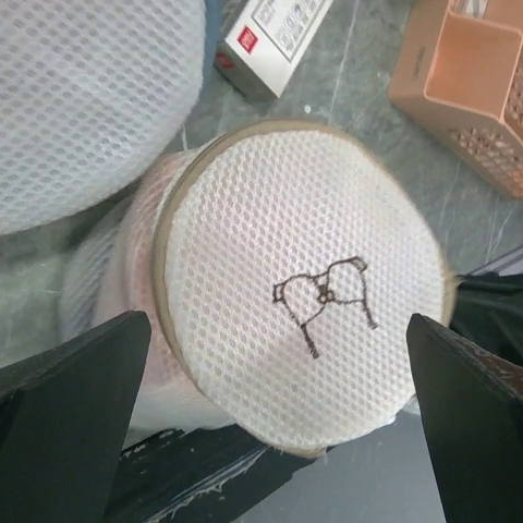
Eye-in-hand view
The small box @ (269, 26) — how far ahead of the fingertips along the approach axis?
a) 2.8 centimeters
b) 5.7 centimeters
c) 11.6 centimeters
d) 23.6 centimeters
d
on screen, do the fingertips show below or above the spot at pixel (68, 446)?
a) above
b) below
a
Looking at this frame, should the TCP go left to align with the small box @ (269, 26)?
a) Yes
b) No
a
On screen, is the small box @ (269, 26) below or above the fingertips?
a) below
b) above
b
